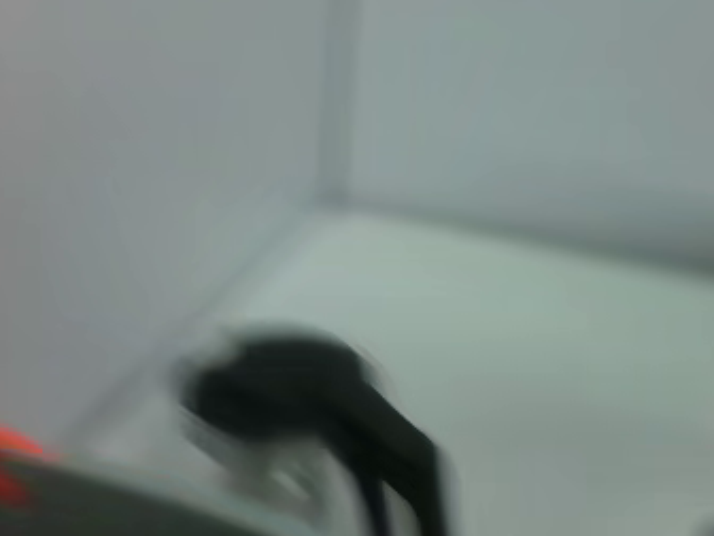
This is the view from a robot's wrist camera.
real distance point (319, 464) to point (92, 383) ... 22 cm
nearest pick (point (143, 92), point (545, 271)) ... point (143, 92)
Euclidean point (143, 92)–point (545, 271) ... 30 cm
